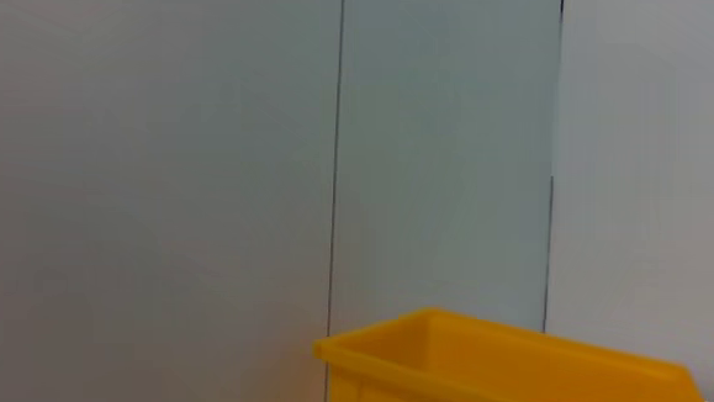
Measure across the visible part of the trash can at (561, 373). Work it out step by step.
Actual size ≈ 22.0 cm
Edge pixels: (329, 373), (689, 373)
Apparent size = 689 - 329 = 360 px
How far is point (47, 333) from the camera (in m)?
0.39
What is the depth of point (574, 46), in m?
0.87
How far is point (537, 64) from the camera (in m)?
0.84
